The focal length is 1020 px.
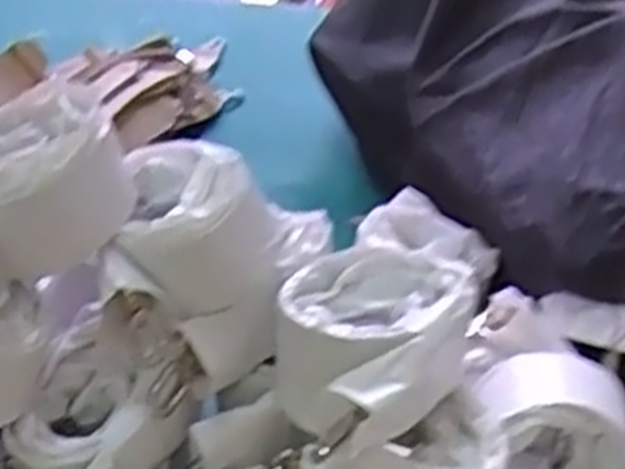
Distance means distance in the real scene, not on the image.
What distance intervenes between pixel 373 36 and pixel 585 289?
0.355m

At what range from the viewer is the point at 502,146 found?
0.716 meters

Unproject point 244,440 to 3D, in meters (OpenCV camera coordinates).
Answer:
(-0.032, 0.097, 0.478)

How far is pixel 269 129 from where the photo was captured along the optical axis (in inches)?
39.77

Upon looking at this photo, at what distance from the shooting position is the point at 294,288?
47.9cm

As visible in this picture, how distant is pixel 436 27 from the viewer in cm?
83.7

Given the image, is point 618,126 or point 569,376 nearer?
point 569,376

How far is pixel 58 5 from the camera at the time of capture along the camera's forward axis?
4.122ft

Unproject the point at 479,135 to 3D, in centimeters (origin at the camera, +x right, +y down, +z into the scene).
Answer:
(11.2, -6.6, 73.5)

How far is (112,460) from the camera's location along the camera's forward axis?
446 mm

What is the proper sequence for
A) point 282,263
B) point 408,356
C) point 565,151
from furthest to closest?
point 565,151 > point 282,263 > point 408,356

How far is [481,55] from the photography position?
804 mm

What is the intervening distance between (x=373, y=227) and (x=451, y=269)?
21.8 centimetres

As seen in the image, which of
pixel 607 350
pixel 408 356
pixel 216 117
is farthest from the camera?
pixel 216 117

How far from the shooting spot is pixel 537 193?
66.8 centimetres

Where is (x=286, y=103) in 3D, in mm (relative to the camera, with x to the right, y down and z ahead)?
(-28, -132, 1063)

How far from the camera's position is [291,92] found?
1.087 meters

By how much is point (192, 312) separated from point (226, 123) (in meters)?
0.548

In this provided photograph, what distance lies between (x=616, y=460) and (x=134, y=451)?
23.3 cm

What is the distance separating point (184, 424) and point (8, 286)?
107 mm

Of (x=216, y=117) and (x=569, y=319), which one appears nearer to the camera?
(x=569, y=319)

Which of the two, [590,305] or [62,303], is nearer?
[62,303]

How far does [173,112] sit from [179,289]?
1.560 ft
